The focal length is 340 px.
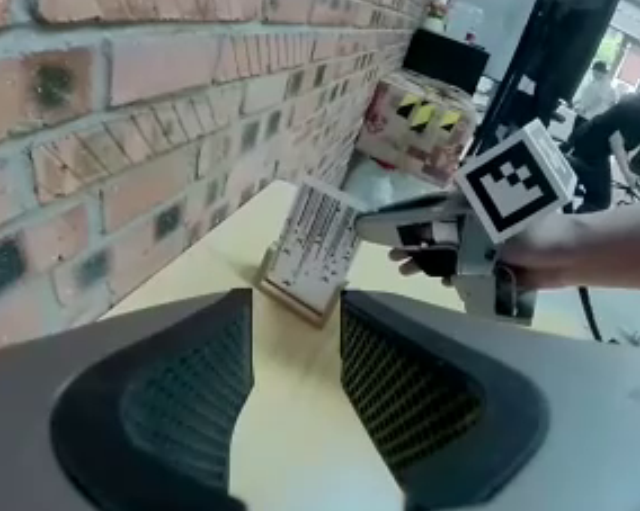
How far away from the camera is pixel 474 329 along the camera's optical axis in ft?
0.302

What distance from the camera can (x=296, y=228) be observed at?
0.394m

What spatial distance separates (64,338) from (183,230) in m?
0.342

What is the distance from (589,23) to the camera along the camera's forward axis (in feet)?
3.527

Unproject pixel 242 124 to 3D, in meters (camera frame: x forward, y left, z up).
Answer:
(0.392, 0.097, 0.158)

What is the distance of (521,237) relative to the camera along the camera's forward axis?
26.1cm

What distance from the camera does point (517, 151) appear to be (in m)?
0.225

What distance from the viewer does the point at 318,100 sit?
2.027ft

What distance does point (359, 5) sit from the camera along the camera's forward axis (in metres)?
0.542

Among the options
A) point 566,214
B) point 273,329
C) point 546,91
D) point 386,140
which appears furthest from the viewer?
point 546,91

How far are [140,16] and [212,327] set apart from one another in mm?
205

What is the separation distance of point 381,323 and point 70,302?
30.0 centimetres

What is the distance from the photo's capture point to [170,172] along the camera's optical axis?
1.019ft

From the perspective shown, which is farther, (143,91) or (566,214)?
(566,214)

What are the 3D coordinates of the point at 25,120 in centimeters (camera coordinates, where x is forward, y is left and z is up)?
(14.5, 16.9, 6.4)

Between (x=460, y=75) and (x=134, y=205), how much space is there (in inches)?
68.81

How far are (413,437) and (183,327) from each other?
7.0 centimetres

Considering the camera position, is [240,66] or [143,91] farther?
[240,66]

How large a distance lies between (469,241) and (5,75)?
32.6 centimetres

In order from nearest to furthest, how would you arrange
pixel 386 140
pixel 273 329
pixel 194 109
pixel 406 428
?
pixel 406 428 → pixel 194 109 → pixel 273 329 → pixel 386 140

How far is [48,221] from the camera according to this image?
206 mm

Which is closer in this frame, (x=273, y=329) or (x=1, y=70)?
(x=1, y=70)

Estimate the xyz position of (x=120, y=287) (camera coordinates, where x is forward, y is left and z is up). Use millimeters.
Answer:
(343, 208, -45)
